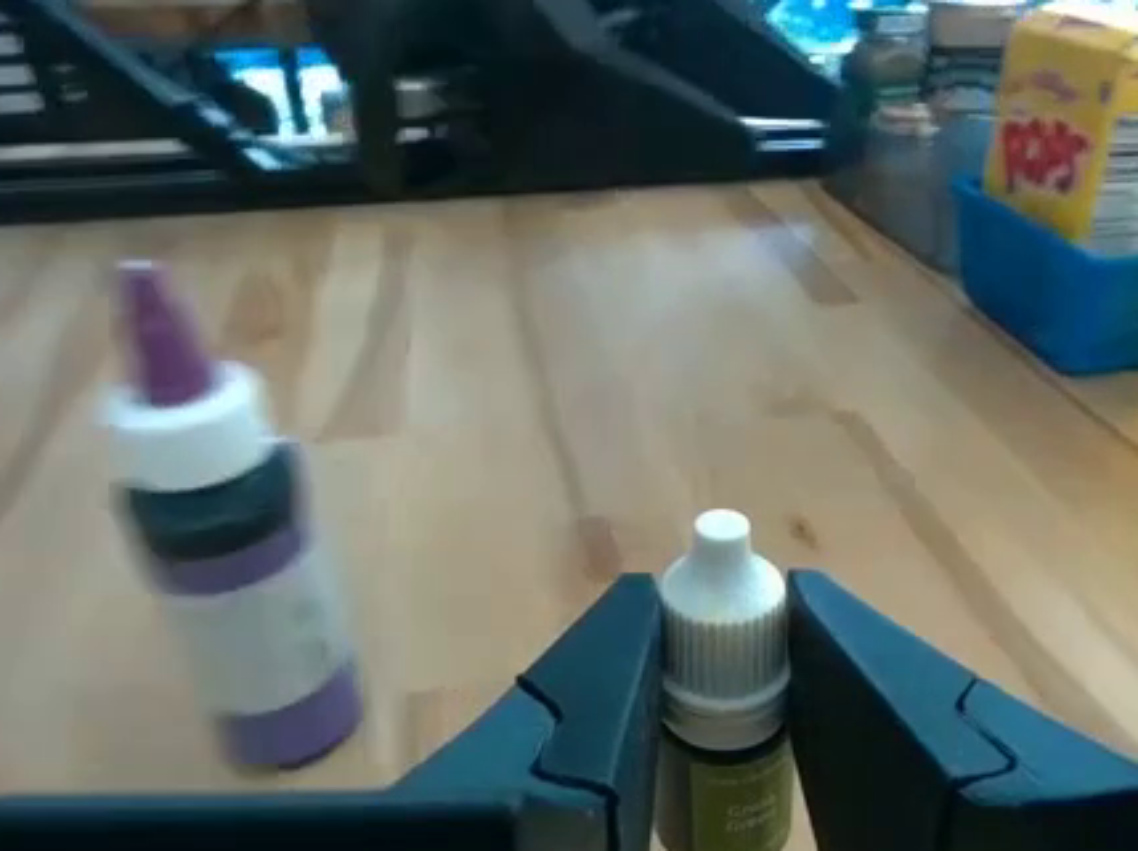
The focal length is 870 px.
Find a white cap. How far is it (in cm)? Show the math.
Location: (722, 584)
Edges: (722, 510), (728, 748)
Span in the image = sqrt((728 - 722)^2 + (748 - 510)^2) = 238 px
Physical span: about 2.7 cm
Distance from the camera = focal length * physical span / span in the image = 870 * 2.7 / 238 = 9.9 cm
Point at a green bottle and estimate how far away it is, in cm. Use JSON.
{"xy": [728, 772], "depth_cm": 9.9}
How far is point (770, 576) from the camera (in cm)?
9.6
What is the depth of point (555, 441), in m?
0.326
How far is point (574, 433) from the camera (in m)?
0.330
